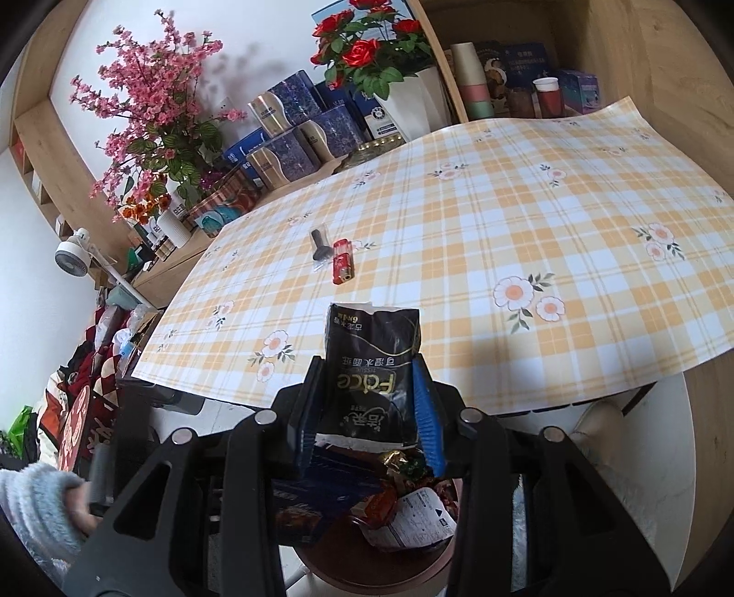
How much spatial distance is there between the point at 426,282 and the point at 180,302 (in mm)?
584

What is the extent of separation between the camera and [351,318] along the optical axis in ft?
0.41

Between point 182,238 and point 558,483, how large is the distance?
4.866 feet

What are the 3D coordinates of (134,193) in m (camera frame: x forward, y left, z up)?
(0.642, 0.764, 0.329)

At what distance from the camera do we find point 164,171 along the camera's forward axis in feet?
3.04

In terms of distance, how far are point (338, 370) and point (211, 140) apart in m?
1.27

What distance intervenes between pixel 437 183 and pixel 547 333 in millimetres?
307

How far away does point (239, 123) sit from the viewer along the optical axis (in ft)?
3.05

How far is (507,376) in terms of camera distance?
0.617 feet

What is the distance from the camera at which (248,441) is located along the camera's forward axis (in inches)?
2.56

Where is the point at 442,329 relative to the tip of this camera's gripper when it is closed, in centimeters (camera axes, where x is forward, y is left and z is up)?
(11.4, -6.5, 0.6)

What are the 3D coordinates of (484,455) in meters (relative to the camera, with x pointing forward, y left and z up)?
(0.060, -0.030, -0.042)

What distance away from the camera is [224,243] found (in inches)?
26.82

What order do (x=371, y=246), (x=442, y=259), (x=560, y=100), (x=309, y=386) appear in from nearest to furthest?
(x=309, y=386) < (x=442, y=259) < (x=371, y=246) < (x=560, y=100)

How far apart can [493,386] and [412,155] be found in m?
0.50

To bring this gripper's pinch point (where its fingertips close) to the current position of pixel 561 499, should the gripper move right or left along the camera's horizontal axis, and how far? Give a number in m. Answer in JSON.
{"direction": "right", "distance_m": 0.045}

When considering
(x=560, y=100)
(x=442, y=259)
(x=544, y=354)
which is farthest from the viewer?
(x=560, y=100)

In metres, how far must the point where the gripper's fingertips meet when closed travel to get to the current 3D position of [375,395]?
0.02

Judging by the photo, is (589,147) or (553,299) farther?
(589,147)

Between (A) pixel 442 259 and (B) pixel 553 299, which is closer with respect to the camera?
(B) pixel 553 299

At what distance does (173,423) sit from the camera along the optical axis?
1.02 metres

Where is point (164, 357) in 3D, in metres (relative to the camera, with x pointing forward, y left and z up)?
(0.435, 0.394, -0.124)

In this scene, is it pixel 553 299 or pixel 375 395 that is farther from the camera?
pixel 553 299

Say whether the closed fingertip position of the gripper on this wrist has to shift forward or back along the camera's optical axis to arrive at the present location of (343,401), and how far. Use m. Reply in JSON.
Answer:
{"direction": "back", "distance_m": 0.019}

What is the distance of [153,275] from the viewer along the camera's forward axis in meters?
1.20

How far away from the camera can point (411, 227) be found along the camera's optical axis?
36.2 cm

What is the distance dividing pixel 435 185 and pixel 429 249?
0.16 m
